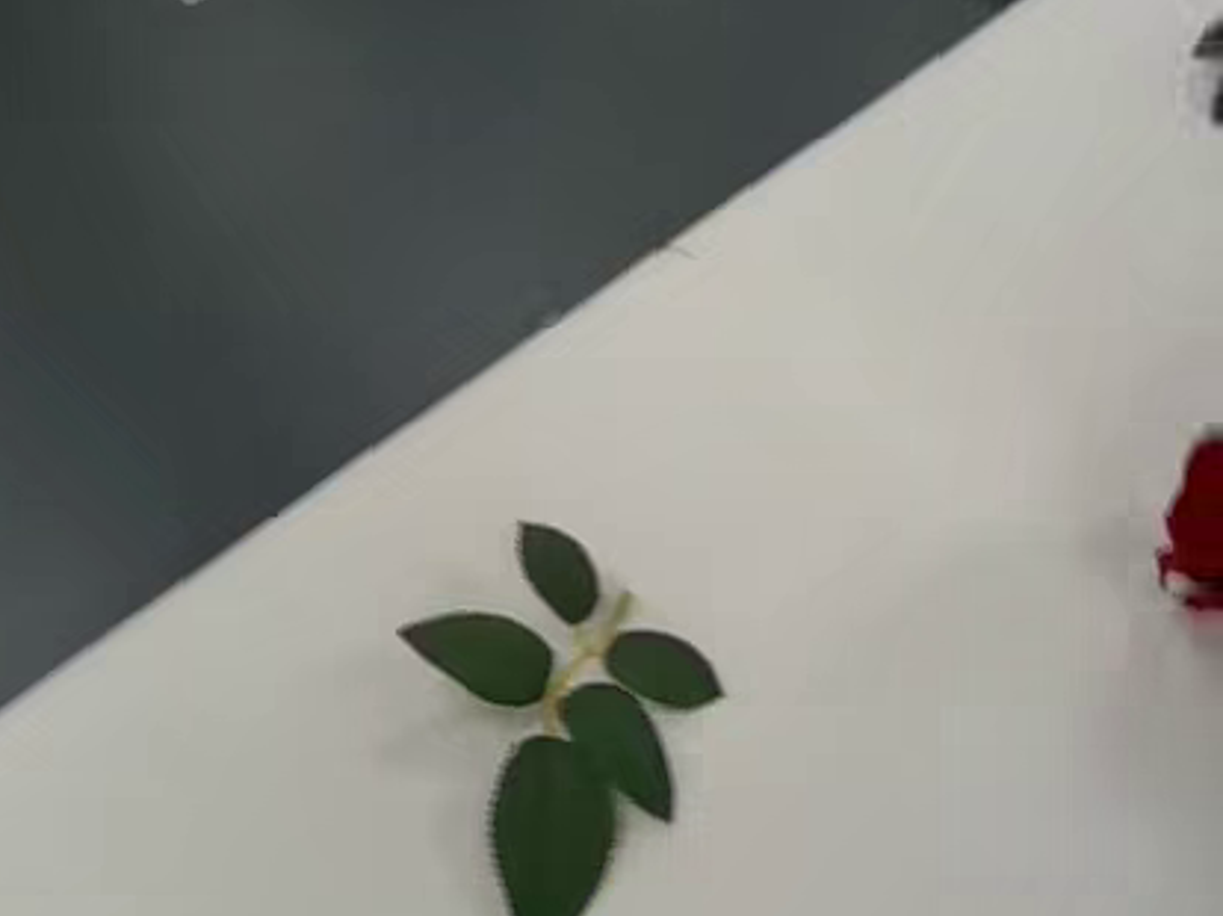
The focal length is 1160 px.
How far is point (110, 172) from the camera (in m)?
1.933
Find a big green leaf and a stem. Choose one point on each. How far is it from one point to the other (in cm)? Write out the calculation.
Big green leaf: at (550, 817), depth ~ 40.5 cm
Stem: at (618, 613), depth ~ 46.0 cm
Difference across the image ~ 7.3 cm
Depth difference = 46.0 - 40.5 = 5.5 cm
Distance = sqrt(difference across the image**2 + depth difference**2) = sqrt(7.3**2 + 5.5**2) = 9.1 cm
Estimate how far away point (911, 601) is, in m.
0.454
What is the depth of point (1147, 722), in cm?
41.5
